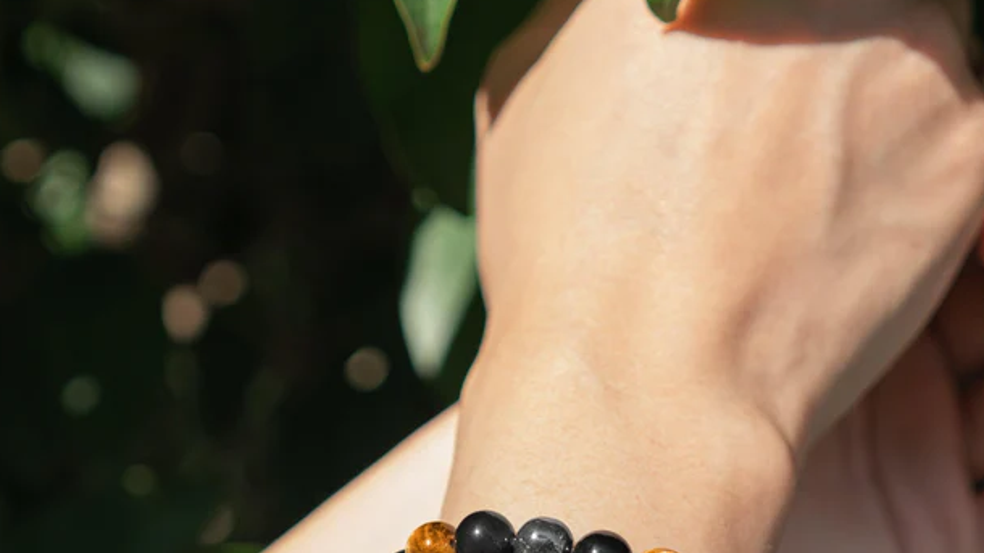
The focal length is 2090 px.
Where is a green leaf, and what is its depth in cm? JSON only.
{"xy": [437, 287], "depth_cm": 47.0}
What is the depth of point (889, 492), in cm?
45.3
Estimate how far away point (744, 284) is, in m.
0.366
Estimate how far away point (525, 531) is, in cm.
33.0
